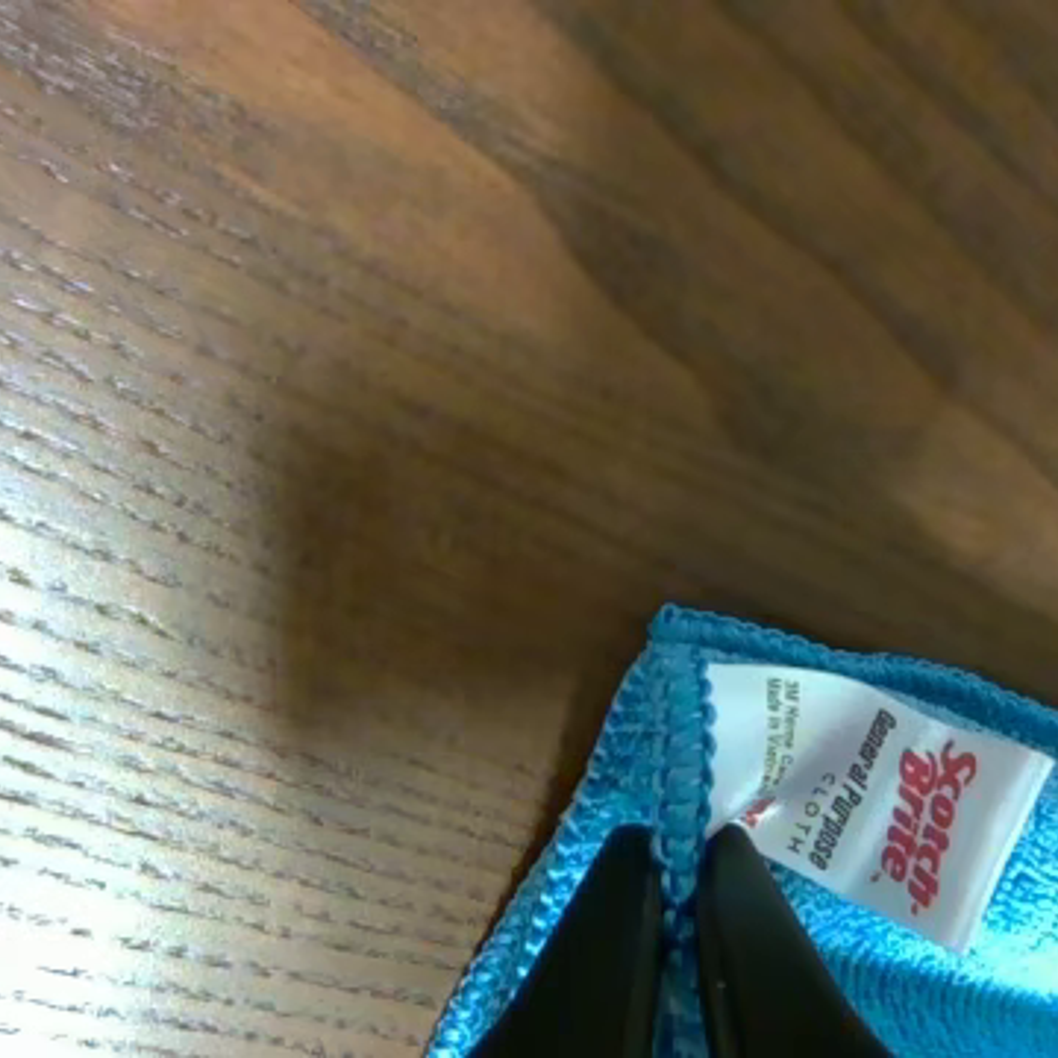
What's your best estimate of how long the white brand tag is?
Roughly 1.4 inches at its longest.
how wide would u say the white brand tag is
Maybe 1.0 inches.
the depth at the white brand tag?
I'd say 4.6 inches.
